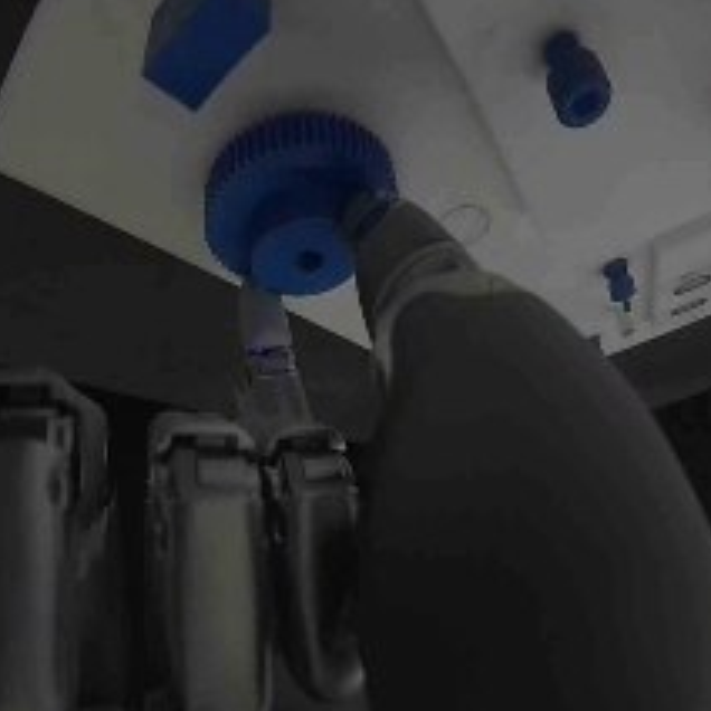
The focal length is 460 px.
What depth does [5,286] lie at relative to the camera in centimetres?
15.9

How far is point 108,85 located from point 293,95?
47 millimetres

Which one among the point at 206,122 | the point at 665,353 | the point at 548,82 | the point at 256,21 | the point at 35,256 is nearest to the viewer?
the point at 256,21

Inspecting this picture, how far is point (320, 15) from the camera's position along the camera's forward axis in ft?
0.29

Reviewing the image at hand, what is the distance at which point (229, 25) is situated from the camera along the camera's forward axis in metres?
0.06

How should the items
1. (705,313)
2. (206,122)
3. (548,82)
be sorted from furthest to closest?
(705,313) > (206,122) > (548,82)

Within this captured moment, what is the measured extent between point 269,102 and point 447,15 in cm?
5.0

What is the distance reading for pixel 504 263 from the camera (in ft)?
0.64

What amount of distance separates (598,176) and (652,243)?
9.4cm

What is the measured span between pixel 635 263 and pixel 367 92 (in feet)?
0.58

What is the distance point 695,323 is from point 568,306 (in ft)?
0.58

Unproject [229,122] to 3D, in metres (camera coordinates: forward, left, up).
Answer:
(0.112, 0.034, 0.050)

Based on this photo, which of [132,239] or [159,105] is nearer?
[159,105]

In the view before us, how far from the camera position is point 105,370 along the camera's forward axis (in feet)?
0.79

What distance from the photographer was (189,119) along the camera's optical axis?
0.11 m

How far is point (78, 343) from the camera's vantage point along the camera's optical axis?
0.21m

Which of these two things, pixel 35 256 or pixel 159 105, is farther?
pixel 35 256

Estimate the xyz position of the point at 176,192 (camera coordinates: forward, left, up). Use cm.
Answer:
(13.1, 5.6, 4.1)

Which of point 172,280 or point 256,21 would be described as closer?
point 256,21

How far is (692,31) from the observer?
0.08 metres

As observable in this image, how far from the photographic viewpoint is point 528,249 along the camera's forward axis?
18.7 centimetres

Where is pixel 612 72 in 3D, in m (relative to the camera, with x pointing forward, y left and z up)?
(0.091, -0.062, 0.056)

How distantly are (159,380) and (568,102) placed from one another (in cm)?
25.1
